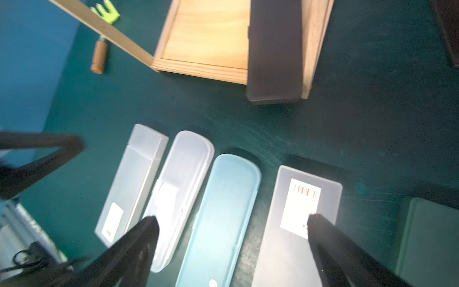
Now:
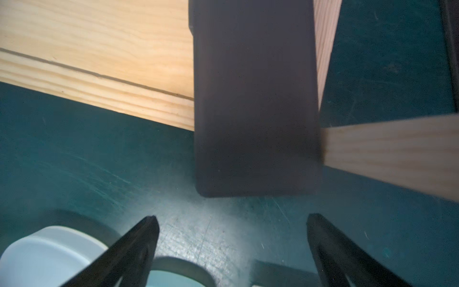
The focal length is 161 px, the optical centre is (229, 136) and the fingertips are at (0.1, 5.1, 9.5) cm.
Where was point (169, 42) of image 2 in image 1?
[240, 47]
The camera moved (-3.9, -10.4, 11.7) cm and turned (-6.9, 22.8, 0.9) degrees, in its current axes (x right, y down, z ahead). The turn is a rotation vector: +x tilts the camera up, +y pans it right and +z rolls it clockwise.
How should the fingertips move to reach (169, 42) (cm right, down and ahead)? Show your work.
Same point in image 1: (240, 47)
Lens distortion: small, but non-square pixels can throw off triangulation
Depth by eye ≈ 11.9 cm
Right of the camera ≈ -4.4 cm
Down from the camera ≈ -6.4 cm
Offset = (right, down, depth) - fingertips = (-4.4, -6.4, 11.9) - (0.1, 5.1, 9.5) = (-4.5, -11.5, 2.4) cm
Between the fingers? no
